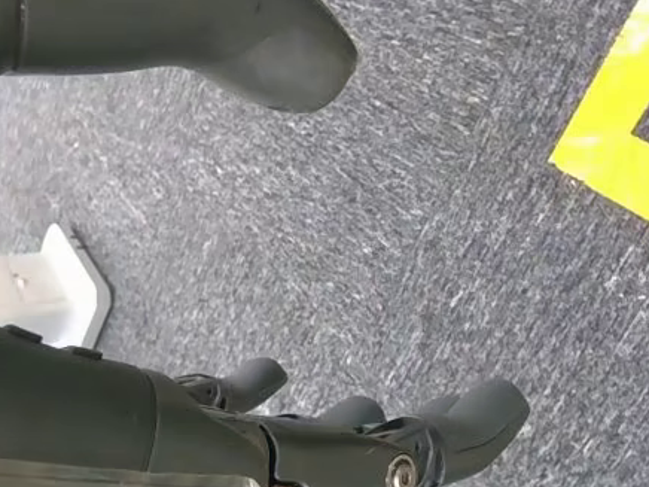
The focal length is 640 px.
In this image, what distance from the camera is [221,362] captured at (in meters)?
1.060

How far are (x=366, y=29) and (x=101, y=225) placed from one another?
764mm

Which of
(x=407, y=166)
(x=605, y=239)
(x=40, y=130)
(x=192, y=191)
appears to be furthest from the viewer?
(x=40, y=130)

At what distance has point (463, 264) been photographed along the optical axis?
74.9cm

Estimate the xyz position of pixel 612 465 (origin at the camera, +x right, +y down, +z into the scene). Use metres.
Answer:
(0.282, 0.217, 0.614)

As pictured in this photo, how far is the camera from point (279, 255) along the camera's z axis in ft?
3.204

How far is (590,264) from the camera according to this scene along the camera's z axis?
0.643 meters

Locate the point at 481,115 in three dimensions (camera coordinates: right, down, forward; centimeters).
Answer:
(18.5, -15.0, 74.5)

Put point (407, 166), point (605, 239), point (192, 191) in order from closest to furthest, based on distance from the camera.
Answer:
point (605, 239) < point (407, 166) < point (192, 191)

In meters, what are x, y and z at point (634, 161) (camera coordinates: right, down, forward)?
(0.307, -0.081, 0.619)

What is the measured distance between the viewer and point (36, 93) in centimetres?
165.9

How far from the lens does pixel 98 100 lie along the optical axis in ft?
4.642

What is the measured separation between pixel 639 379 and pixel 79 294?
3.614 ft

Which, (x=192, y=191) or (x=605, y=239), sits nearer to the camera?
(x=605, y=239)

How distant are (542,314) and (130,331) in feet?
2.791

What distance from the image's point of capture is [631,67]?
24.66 inches

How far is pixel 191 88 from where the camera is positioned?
1166mm

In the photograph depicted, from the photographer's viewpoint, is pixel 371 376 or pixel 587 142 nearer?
pixel 587 142

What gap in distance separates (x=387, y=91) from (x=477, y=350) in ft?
1.172

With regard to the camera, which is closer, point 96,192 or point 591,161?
point 591,161

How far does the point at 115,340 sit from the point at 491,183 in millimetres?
878

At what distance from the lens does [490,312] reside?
2.360ft

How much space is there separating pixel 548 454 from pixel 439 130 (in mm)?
392
